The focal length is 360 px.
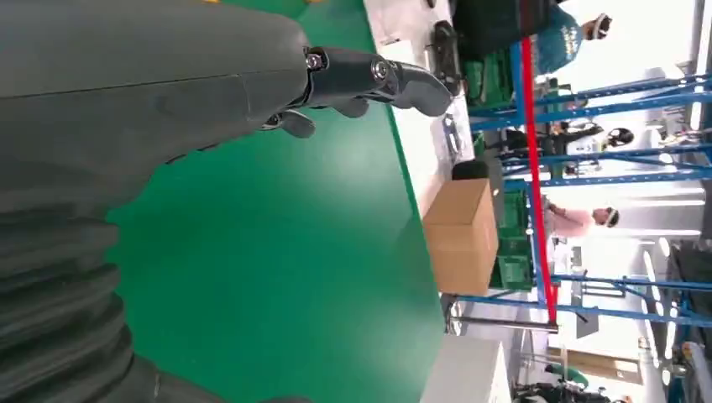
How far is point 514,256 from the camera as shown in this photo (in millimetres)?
2605

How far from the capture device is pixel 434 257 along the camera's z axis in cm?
83.6

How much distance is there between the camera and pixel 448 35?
2.810 ft

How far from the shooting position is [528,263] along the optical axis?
2588mm

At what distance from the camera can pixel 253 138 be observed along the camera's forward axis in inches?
16.13

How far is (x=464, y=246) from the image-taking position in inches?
31.12

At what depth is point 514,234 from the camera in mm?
2553

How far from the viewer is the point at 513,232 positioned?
8.366ft
